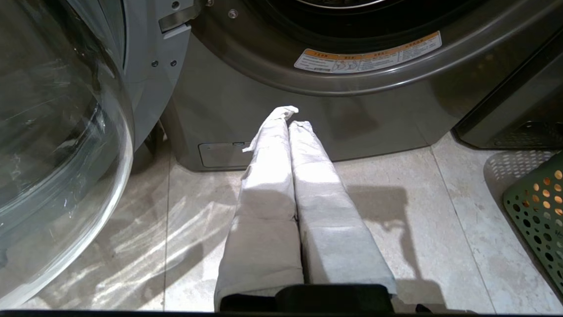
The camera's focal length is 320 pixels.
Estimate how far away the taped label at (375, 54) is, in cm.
52.8
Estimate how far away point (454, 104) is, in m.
0.637
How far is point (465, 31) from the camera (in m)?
0.501
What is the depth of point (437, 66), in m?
0.529
